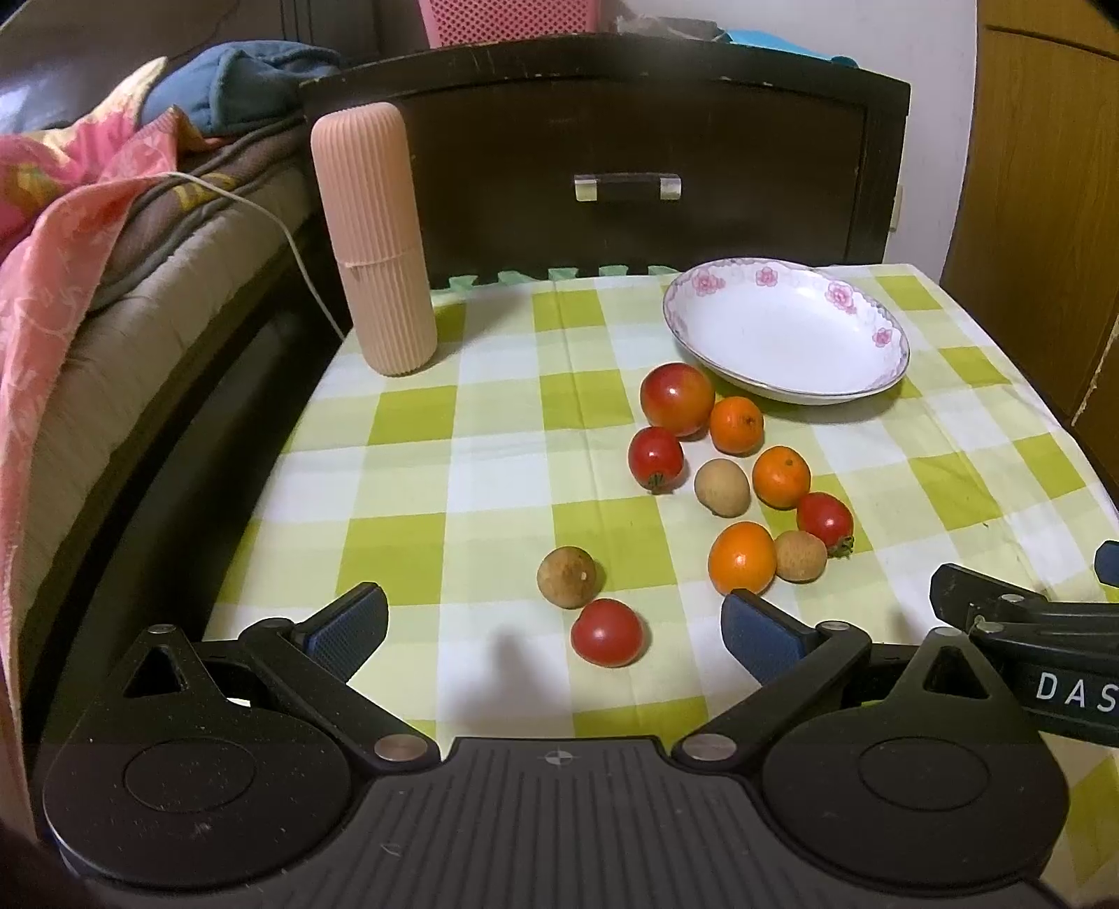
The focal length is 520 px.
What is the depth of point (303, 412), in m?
0.341
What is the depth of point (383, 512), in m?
0.276
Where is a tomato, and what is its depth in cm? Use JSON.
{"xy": [608, 633], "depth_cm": 20.2}
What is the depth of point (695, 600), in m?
0.233
